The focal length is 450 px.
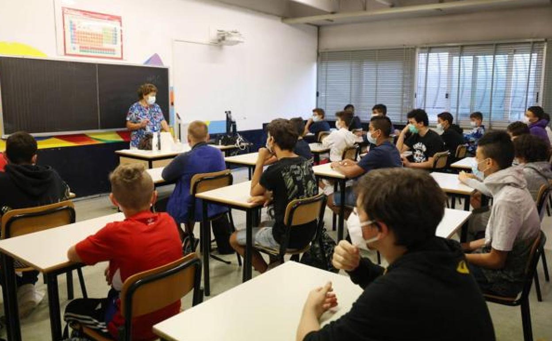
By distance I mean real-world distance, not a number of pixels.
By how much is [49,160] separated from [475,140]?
648 centimetres

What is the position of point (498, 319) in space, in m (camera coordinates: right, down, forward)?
(1.49, 1.00, 3.00)

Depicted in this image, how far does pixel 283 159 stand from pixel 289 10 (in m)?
7.28

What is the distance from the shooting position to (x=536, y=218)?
7.47 ft

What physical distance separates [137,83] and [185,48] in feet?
3.82

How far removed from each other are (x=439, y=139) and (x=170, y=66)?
4.20 m

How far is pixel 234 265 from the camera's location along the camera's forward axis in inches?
154

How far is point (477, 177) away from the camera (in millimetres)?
3797

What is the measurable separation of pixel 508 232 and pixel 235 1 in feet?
22.9

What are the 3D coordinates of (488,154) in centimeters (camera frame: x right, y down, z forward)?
(118, -9, 251)

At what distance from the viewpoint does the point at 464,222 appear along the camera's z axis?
9.12 ft

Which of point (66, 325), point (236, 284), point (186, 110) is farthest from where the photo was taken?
point (186, 110)

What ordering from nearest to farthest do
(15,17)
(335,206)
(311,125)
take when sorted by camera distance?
(335,206), (15,17), (311,125)

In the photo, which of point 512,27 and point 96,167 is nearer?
point 96,167

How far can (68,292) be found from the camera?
324cm

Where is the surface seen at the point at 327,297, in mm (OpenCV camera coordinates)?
(172, 426, 1504)

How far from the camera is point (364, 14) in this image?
28.8 ft

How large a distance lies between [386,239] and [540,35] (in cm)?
864

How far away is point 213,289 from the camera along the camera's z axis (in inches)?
137

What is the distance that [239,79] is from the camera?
8.41m

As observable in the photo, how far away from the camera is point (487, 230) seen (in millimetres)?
2404

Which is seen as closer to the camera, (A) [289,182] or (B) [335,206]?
(A) [289,182]

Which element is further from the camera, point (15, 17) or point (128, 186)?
point (15, 17)
